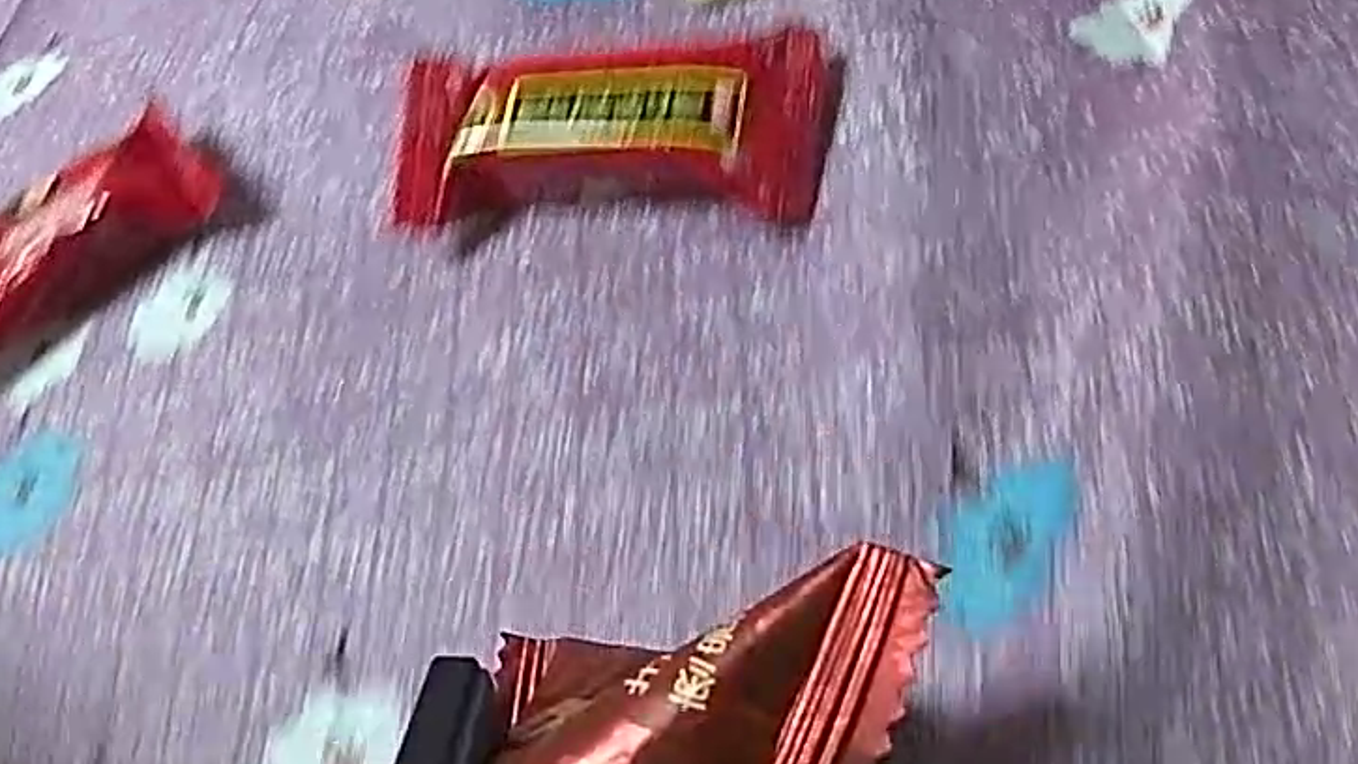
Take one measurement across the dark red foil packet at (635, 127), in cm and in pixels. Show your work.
Real span: about 7.0 cm
Opposite edges: (402, 131), (827, 125)
Span in pixels = sqrt((827 - 402)^2 + (131 - 125)^2) = 425 px
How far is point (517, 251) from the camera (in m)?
0.180
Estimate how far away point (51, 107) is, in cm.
23.9
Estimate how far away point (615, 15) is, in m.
0.203
